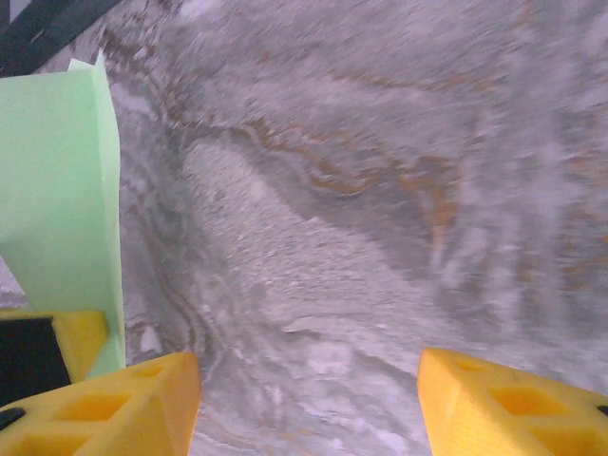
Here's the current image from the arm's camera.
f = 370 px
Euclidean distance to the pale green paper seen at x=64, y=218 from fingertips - 16.9 cm.
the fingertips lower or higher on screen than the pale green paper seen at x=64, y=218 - Lower.
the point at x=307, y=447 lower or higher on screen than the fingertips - Lower.
